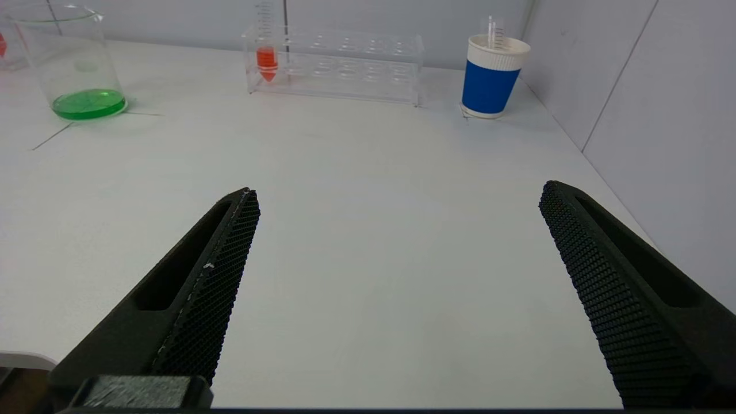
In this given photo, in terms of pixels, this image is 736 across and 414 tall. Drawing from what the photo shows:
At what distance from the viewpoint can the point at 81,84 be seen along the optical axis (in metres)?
0.404

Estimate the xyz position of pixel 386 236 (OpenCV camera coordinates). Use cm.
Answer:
(1.3, 2.1, 31.3)

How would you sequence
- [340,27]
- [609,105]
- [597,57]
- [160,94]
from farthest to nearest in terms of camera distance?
1. [340,27]
2. [160,94]
3. [597,57]
4. [609,105]

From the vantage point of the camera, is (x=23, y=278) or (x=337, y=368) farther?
(x=23, y=278)

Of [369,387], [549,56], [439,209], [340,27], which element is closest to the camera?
[369,387]

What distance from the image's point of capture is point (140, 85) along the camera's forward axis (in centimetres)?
50.9

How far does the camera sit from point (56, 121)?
417mm

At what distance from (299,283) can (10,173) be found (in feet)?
0.980

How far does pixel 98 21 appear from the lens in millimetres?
400

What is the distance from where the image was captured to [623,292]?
0.271 ft

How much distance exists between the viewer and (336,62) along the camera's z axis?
62.3 centimetres

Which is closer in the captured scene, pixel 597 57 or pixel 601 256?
pixel 601 256

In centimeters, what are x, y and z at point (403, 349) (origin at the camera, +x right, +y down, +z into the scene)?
(2.1, 8.6, 23.4)

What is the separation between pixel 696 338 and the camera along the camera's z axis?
68mm

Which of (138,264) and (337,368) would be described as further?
(138,264)

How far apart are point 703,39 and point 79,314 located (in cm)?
49.6

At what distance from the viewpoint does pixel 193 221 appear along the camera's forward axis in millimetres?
310

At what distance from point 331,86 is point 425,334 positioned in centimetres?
40.6

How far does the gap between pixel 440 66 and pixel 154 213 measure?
54.0 centimetres

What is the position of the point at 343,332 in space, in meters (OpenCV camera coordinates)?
(-0.018, 0.077, 0.240)

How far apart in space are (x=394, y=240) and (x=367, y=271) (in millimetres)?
42

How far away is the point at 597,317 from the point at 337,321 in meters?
0.178

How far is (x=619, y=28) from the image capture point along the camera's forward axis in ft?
1.307
